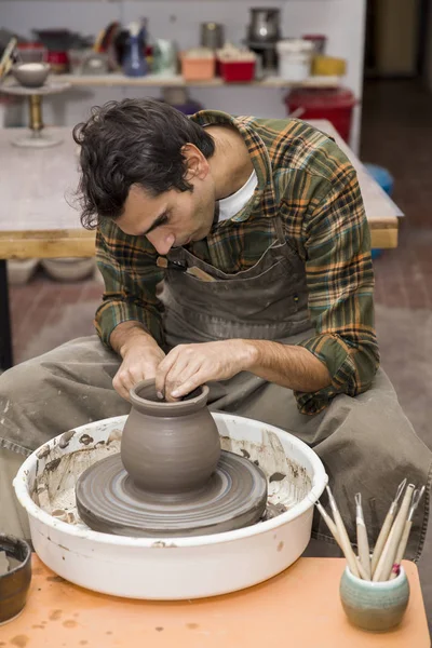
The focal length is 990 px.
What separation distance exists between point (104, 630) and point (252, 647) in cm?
28

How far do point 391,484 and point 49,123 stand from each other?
202 inches

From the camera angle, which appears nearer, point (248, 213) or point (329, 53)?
point (248, 213)

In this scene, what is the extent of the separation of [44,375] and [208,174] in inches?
25.6

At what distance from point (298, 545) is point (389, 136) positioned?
25.7 feet

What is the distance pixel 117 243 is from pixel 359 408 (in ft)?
2.61

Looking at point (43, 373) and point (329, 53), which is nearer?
point (43, 373)

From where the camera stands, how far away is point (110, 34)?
6.32 m

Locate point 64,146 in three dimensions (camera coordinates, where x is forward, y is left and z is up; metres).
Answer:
(4.29, 0.65, 0.77)

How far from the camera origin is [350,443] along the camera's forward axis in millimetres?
2225

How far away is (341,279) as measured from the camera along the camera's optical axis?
237 centimetres

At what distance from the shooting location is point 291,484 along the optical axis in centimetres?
234

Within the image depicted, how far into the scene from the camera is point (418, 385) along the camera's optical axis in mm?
4438

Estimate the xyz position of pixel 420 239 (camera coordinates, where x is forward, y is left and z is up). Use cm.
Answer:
(641, -132, 55)

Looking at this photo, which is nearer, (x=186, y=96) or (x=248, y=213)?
(x=248, y=213)

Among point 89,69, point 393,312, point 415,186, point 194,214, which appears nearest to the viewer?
point 194,214

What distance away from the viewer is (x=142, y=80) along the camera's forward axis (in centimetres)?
616

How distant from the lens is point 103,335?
268cm

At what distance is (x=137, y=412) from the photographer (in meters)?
2.09

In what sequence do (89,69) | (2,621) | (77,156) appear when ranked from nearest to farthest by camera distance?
(2,621) < (77,156) < (89,69)

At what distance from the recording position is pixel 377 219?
3080 mm

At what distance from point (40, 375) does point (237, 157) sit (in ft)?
2.37

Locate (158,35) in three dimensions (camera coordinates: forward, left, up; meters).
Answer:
(6.63, 0.39, 1.93)
